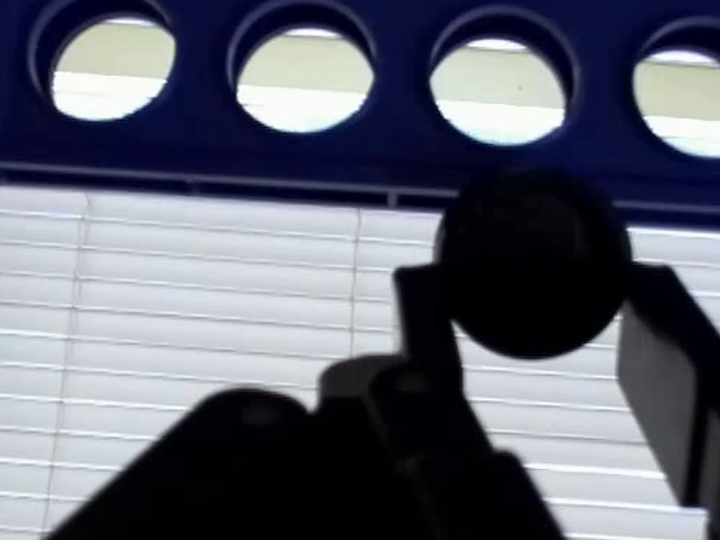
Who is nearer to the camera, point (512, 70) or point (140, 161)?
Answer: Point (140, 161).
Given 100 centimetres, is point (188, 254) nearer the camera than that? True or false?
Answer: True.
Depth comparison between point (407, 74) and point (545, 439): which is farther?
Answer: Point (545, 439).
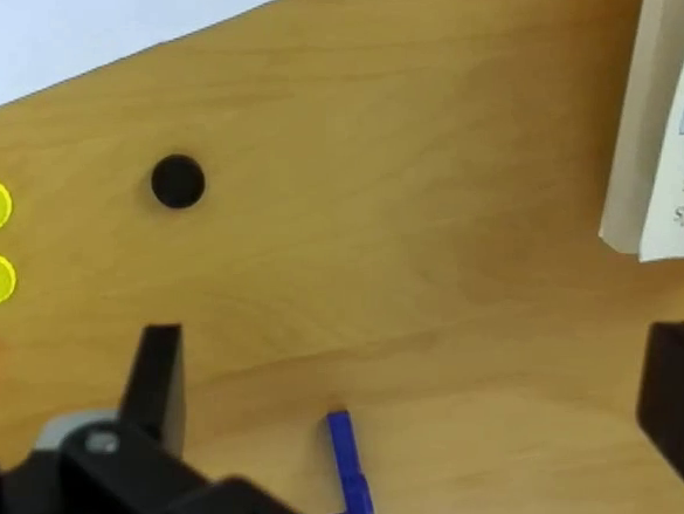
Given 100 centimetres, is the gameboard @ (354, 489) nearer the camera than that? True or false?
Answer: True.
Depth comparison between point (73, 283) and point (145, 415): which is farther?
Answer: Point (73, 283).
